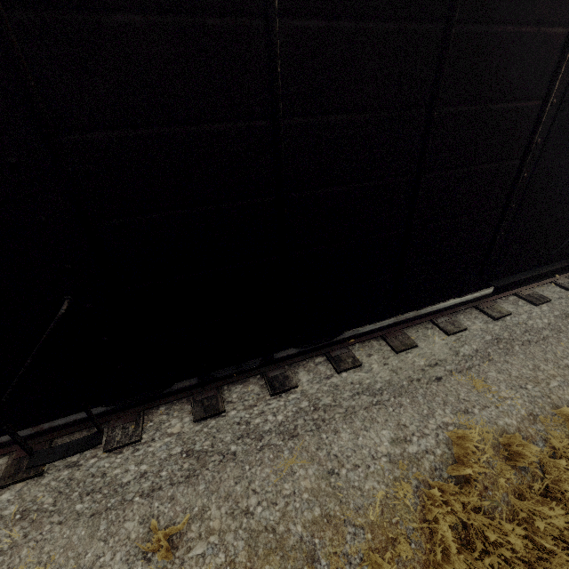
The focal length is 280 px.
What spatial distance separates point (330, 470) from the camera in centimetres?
324

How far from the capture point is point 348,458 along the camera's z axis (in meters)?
3.35

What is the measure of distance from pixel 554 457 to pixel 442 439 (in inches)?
54.7

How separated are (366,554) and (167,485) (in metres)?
2.19

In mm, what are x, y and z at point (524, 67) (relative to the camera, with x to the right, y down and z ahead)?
(2025, -1837, 2404)

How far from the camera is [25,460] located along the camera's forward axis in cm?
330

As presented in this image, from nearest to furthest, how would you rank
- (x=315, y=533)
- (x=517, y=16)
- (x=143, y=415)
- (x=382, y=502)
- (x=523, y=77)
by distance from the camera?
1. (x=517, y=16)
2. (x=523, y=77)
3. (x=315, y=533)
4. (x=382, y=502)
5. (x=143, y=415)

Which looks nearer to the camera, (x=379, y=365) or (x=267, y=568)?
(x=267, y=568)

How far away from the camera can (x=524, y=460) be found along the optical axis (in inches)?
127

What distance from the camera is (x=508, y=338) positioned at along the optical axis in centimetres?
473

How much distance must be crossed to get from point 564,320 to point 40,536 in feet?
26.2

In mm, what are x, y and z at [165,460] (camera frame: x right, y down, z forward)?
(-1385, 2049, 3320)

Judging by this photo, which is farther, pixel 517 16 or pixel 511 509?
pixel 511 509

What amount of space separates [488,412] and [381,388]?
1357 mm

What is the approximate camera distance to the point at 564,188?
337cm

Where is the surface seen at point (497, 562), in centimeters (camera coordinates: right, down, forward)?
(214, 280, 287)

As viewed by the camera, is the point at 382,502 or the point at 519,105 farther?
the point at 382,502

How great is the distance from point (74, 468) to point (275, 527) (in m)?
2.37

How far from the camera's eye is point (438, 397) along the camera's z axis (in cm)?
397

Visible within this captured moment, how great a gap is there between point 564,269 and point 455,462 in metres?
3.18

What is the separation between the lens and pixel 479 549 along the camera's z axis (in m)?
2.76

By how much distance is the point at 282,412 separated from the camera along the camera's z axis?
375cm

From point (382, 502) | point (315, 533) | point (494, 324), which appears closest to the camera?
point (315, 533)
